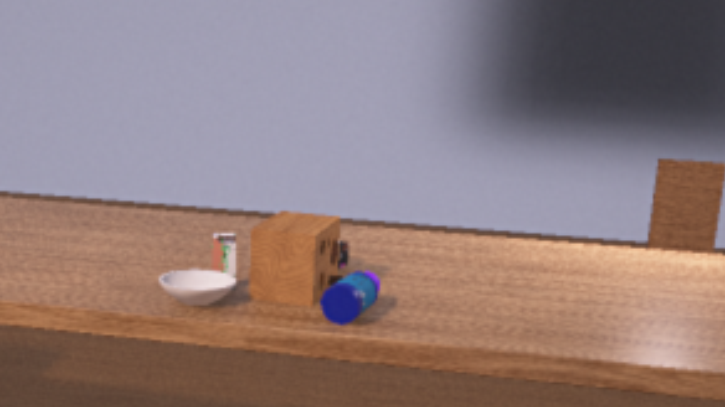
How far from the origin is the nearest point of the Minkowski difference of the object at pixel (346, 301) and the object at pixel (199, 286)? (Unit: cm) 11
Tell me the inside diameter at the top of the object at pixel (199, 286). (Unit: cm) 8
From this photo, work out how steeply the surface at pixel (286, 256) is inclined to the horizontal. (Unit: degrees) 90
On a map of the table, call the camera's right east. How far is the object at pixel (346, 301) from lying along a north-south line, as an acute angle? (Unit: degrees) 18
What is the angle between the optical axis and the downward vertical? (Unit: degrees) 80
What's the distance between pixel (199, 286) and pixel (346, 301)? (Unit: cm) 20
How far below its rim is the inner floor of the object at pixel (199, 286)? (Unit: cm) 2
